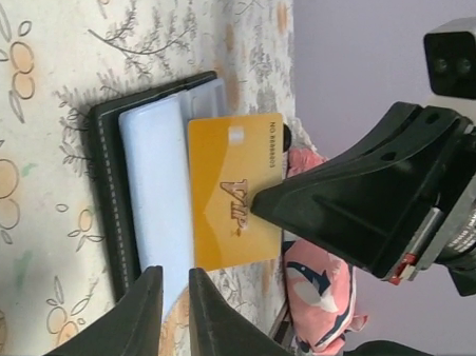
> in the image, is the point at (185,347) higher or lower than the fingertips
Lower
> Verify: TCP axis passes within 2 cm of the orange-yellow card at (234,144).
No
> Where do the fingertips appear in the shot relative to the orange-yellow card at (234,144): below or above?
Below
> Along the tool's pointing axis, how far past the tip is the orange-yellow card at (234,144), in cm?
Roughly 10.4 cm
